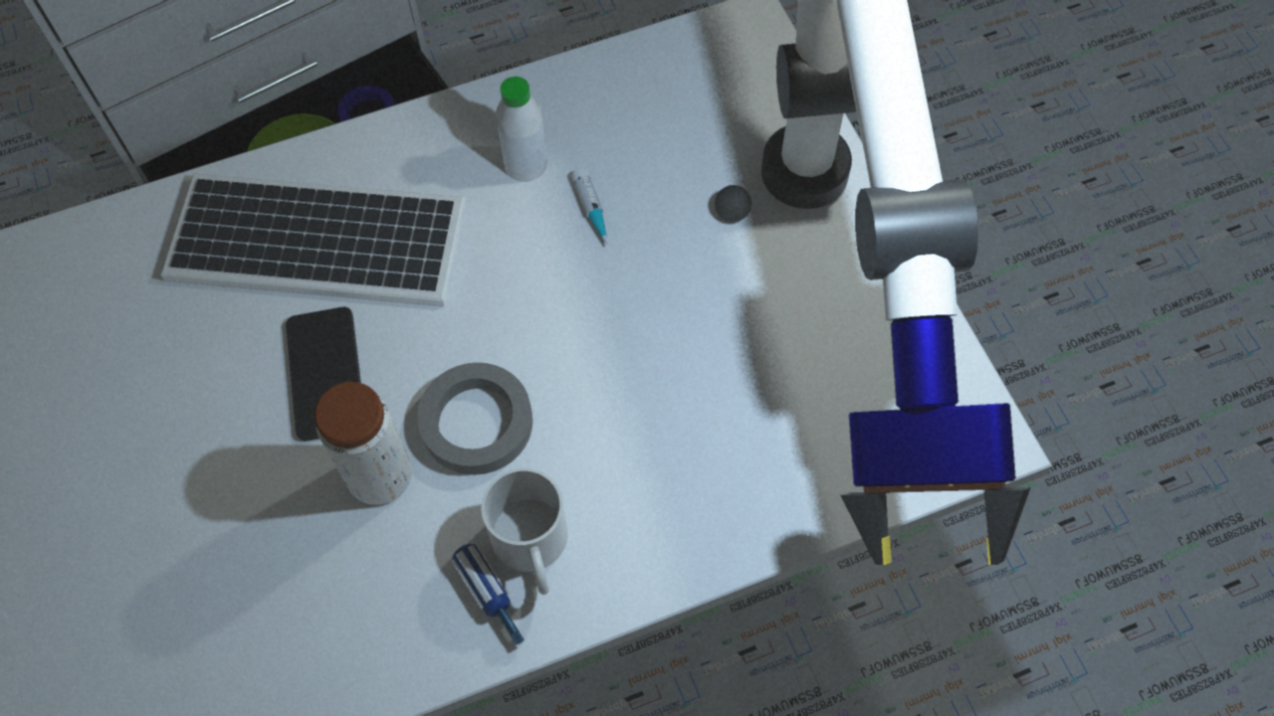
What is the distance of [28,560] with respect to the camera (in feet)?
4.019

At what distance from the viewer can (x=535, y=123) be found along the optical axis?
1338mm

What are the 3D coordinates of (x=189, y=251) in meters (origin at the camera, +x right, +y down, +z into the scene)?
(-0.472, -0.113, 1.359)

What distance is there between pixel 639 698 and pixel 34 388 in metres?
1.098

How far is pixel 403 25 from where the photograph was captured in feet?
7.964

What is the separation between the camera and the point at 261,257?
4.452 feet

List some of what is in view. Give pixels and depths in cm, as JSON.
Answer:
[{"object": "jar", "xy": [363, 443], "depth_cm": 112.2}]

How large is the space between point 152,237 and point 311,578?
43.6 cm

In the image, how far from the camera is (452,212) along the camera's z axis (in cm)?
138.2

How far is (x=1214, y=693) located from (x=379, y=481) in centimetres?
150.2

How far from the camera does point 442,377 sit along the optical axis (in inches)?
50.46

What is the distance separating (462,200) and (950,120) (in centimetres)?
146.1

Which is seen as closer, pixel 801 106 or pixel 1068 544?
pixel 801 106

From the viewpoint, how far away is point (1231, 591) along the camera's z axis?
2128mm

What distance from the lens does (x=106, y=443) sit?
1279 millimetres

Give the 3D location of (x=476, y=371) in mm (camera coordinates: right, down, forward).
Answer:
(-160, 13, 1284)

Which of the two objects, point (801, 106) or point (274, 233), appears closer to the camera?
point (801, 106)
